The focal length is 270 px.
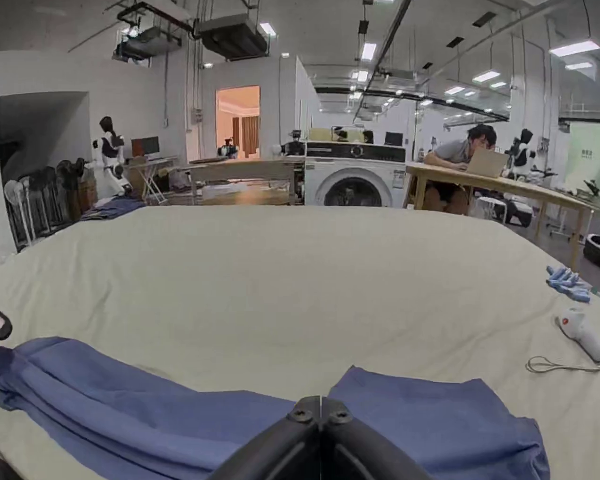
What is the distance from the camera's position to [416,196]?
1.56 metres

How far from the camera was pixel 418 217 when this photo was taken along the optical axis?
38.61 inches

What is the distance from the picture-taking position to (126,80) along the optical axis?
434.1cm

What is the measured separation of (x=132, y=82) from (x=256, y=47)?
277.1 centimetres

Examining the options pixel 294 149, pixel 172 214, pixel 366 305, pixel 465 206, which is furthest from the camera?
pixel 294 149

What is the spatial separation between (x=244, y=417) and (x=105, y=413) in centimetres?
13.5

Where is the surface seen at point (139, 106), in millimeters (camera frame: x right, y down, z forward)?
(-3501, -3030, 4838)

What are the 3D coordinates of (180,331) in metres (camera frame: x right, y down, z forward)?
(-0.171, 0.123, 0.342)

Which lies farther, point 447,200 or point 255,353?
point 447,200

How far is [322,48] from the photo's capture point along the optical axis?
6729 millimetres

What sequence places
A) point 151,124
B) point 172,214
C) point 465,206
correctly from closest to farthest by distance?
point 172,214 → point 465,206 → point 151,124

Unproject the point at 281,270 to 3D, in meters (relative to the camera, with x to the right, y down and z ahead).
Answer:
(-0.038, 0.059, 0.530)

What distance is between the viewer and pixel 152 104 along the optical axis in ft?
17.16

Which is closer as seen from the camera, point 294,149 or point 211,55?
point 294,149

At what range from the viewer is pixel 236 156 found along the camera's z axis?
149.54 inches

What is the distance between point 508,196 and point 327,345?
4568mm

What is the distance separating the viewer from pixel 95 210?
1.06 metres

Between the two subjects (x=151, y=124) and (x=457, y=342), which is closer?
(x=457, y=342)

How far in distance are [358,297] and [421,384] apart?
0.20 meters

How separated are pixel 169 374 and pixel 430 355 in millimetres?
320

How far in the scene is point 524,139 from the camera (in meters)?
3.02

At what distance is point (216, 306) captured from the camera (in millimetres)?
404

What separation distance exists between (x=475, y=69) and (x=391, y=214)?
27.476 feet
